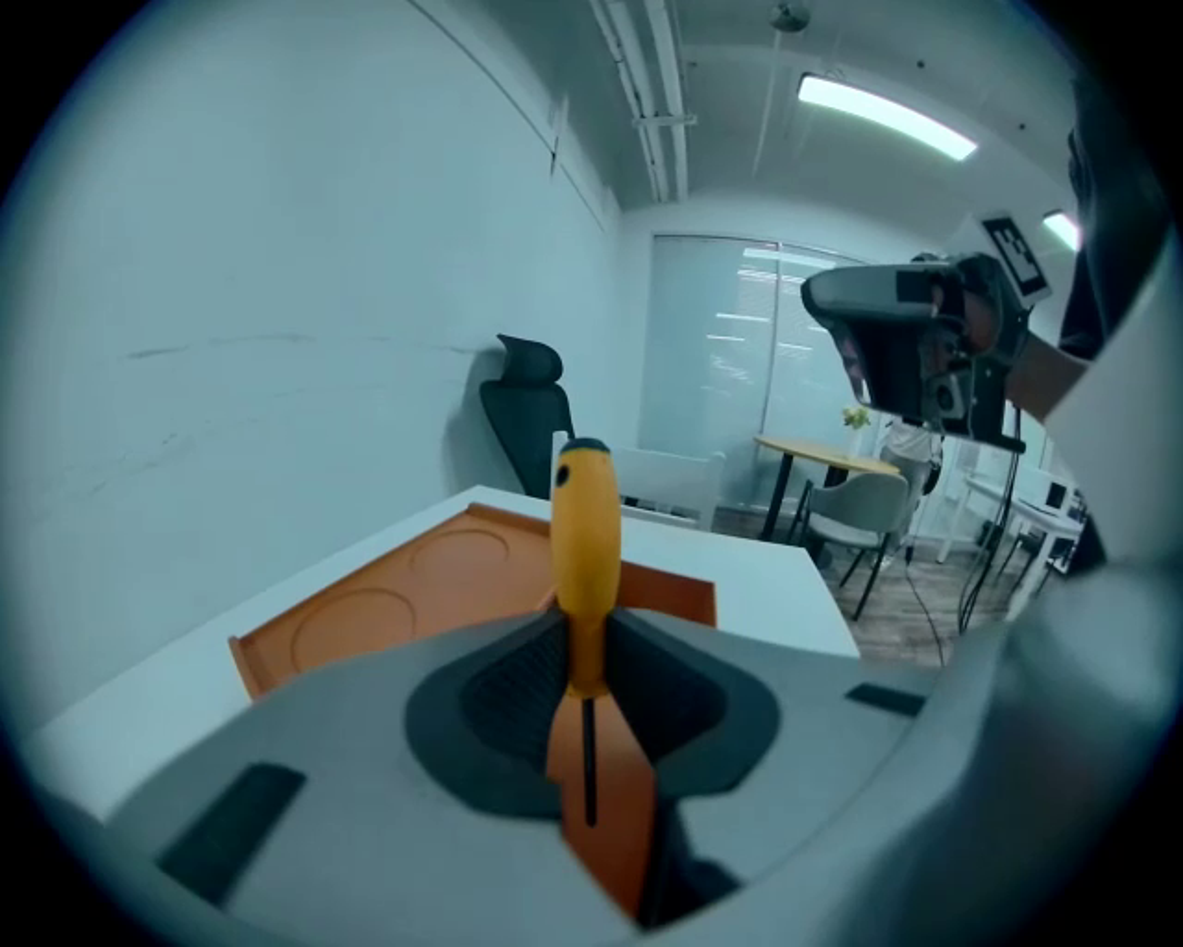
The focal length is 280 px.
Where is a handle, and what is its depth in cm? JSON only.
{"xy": [586, 528], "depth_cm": 10.3}
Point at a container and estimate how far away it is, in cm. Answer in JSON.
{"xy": [398, 602], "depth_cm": 15.5}
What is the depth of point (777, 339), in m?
1.921
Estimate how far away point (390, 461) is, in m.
0.604
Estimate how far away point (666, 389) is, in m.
2.322
